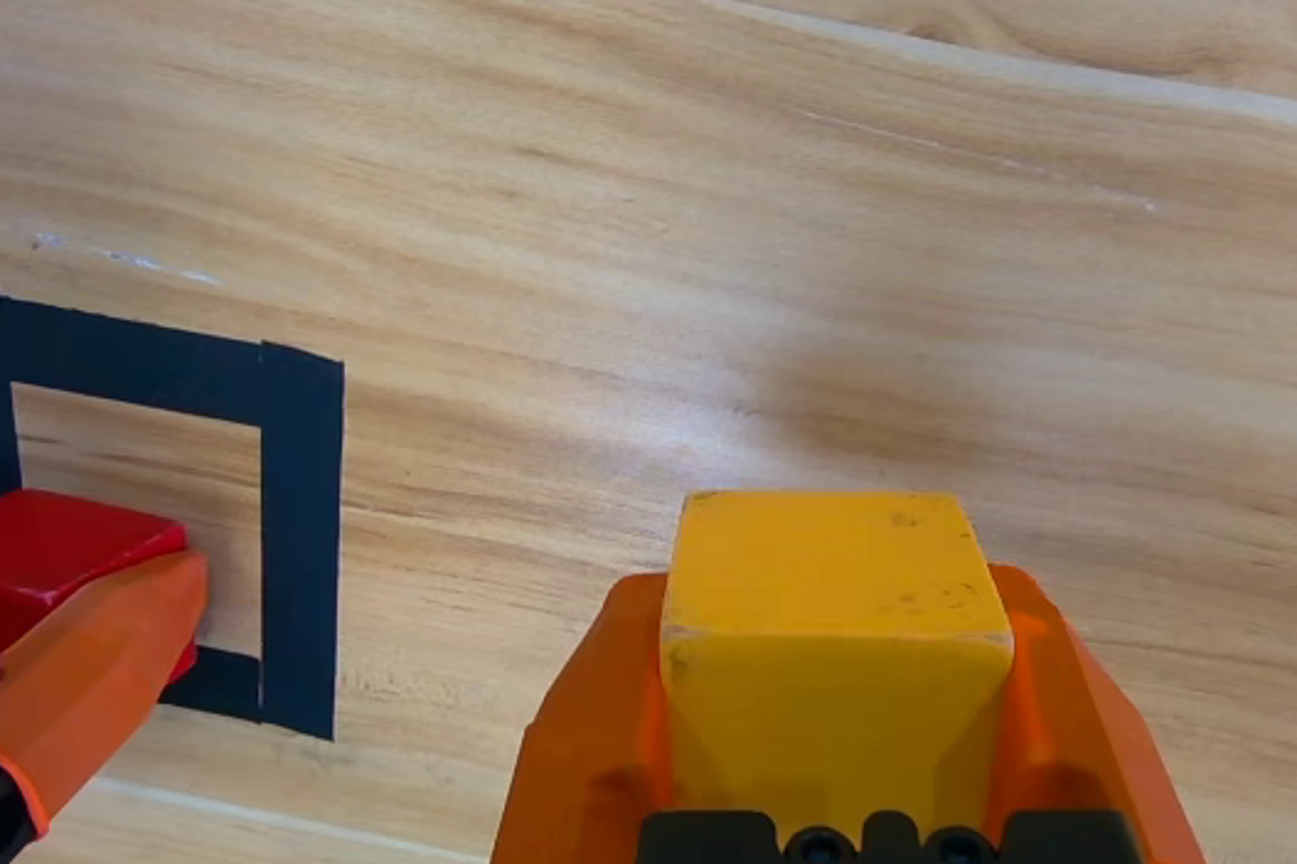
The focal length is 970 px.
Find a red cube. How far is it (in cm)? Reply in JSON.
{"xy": [67, 550], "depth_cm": 20.8}
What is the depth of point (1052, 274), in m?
0.201
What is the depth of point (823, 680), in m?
0.115
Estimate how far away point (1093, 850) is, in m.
0.080
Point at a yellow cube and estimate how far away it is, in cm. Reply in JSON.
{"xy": [835, 648], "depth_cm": 11.4}
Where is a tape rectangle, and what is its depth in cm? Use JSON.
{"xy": [301, 540], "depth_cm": 23.7}
